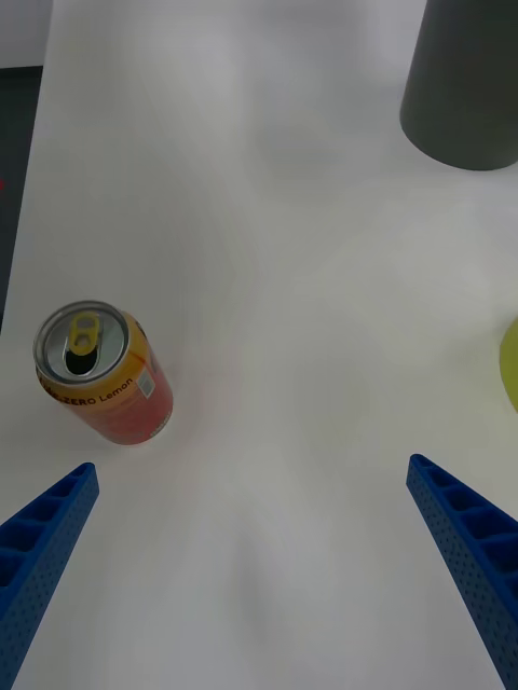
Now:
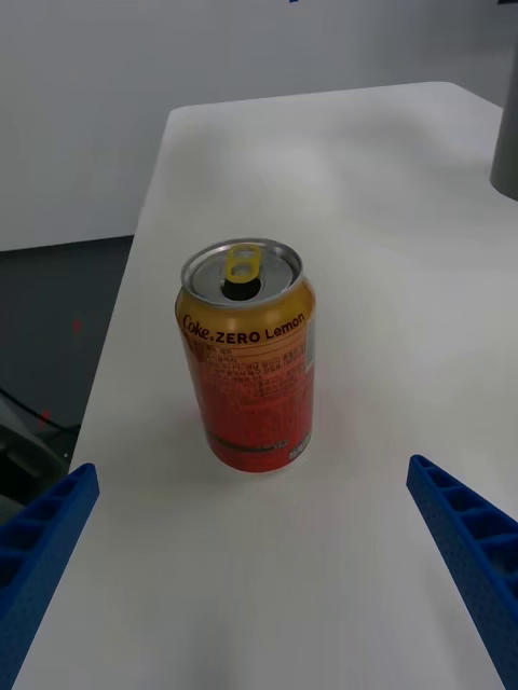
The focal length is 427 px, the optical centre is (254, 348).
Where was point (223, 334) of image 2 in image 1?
[68, 399]
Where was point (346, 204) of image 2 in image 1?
[248, 135]
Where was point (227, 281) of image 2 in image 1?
[70, 352]
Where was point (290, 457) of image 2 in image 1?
[151, 435]
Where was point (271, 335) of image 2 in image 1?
[104, 399]
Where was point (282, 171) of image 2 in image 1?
[188, 76]
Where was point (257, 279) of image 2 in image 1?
[94, 351]
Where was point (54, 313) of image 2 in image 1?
out of view
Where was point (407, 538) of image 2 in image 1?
[227, 493]
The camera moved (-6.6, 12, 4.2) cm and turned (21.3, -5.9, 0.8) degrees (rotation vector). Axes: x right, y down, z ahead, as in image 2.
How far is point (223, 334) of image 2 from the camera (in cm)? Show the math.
Match in image 1: (68, 399)
Lens distortion: small
Without the rotation = (68, 399) rotated by (-21.3, 5.9, -0.8) degrees = (101, 573)
Disparity in y = 573 − 334 = 239 px
Pixels from centre = 573 − 348 = 225 px
Depth = (focal length × move down − pixels from centre × move ahead) / disparity = (427 × 12 − 225 × 4.2) / 239 = (5124 − 945) / 239 = 4179 / 239 = 17.5 cm
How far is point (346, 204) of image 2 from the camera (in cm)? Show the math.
Match in image 1: (248, 135)
Lens distortion: small
Without the rotation = (248, 135) rotated by (-21.3, 5.9, -0.8) degrees = (289, 309)
Disparity in y = 309 − 204 = 105 px
Pixels from centre = 309 − 348 = -39 px
Depth = (focal length × move down − pixels from centre × move ahead) / disparity = (427 × 12 − (-39) × 4.2) / 105 = (5124 − (-163.8)) / 105 = 5287.8 / 105 = 50.4 cm
